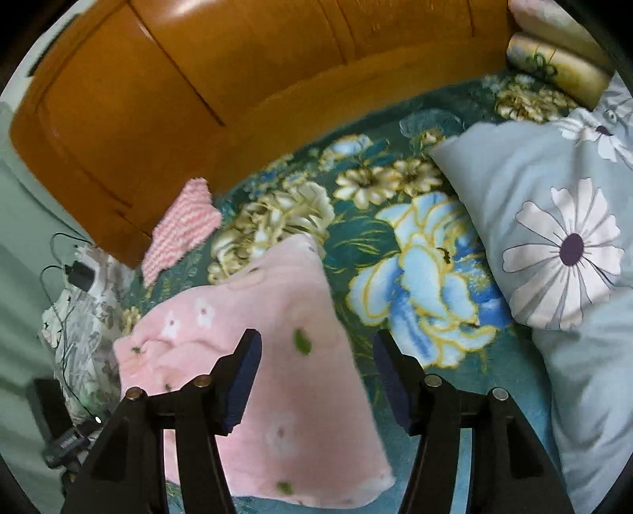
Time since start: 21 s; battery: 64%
Question: What's the distance from my viewpoint to the folded pink-and-white striped knit at (182, 229)?
Answer: about 39.4 cm

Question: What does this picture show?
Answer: It shows a bed with a dark floral sheet, a folded pink blanket and a grey flowered pillow, seen from above with black gripper jaws along the bottom edge.

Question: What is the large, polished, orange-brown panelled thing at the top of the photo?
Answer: It is a wooden headboard.

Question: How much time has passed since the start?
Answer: 21 s

Question: Let me check the distance from the folded pink-and-white striped knit at (182, 229) to the wooden headboard at (198, 99).
Answer: about 24.7 cm

Question: How far does point (258, 227) lie from the point of view of this shot?
Answer: about 35.1 cm

Question: Could you estimate how far the wooden headboard at (198, 99) is from the camera?
Answer: about 31.4 cm

